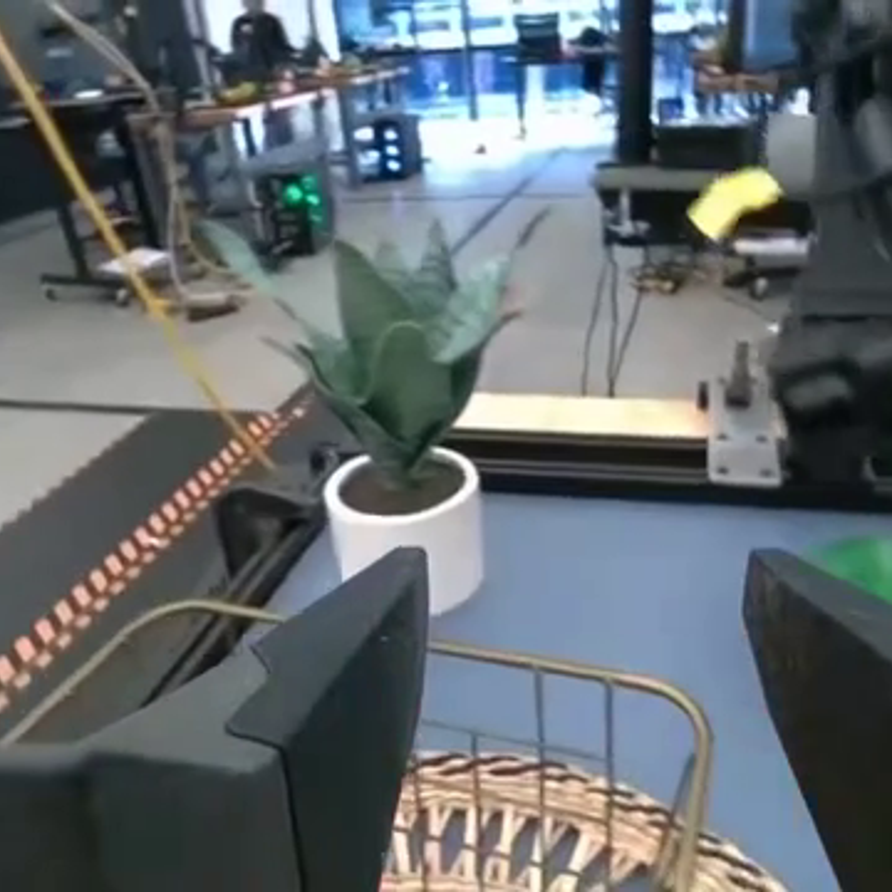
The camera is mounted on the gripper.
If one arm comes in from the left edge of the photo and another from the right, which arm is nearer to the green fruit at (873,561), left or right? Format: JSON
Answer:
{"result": "right"}
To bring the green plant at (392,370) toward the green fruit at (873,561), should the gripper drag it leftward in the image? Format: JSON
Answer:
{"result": "no"}
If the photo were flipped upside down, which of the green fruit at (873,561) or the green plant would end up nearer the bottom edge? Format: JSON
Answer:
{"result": "the green plant"}
